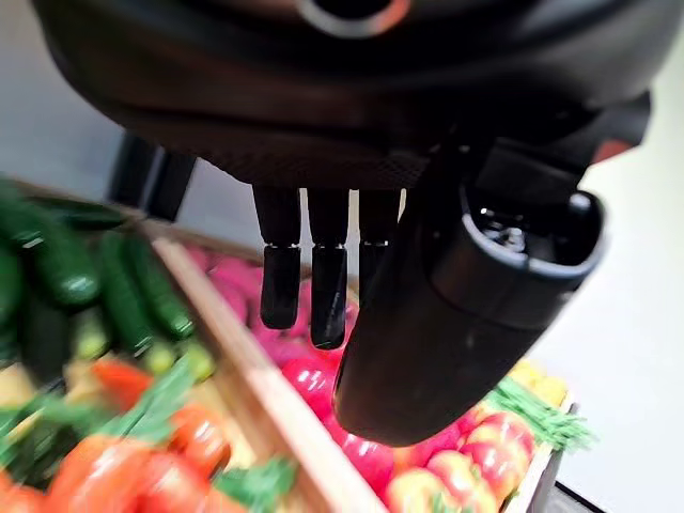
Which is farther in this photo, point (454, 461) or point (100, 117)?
point (100, 117)

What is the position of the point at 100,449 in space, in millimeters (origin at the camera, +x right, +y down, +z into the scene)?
(-127, 88, 160)

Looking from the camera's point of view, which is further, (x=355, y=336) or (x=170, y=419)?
(x=170, y=419)

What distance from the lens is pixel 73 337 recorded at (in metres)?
0.260

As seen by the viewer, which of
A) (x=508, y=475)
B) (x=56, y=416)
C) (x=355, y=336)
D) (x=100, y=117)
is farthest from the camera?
(x=100, y=117)

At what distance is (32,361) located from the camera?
231mm

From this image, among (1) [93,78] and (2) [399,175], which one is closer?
(1) [93,78]

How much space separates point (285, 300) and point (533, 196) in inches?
4.73

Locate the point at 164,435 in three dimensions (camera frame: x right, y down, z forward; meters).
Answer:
(-0.112, 0.096, 0.188)

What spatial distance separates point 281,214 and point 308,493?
7.79 inches

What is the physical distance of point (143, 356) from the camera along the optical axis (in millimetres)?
282

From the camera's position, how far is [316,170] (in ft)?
0.254

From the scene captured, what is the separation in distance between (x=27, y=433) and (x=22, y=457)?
1.1 cm

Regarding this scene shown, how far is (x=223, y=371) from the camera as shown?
309 millimetres

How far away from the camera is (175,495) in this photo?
6.77 inches

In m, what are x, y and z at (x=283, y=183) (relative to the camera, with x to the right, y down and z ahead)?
(-0.020, -0.024, 0.088)

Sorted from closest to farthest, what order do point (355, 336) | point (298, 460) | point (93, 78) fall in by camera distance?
point (93, 78)
point (355, 336)
point (298, 460)

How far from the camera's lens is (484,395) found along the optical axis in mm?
66

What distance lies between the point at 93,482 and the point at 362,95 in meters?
0.199

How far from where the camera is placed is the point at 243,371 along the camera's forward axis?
0.296 meters

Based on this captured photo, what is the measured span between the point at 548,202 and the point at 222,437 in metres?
0.246

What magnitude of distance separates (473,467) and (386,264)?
12.30 inches

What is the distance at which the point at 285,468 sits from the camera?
0.236 meters
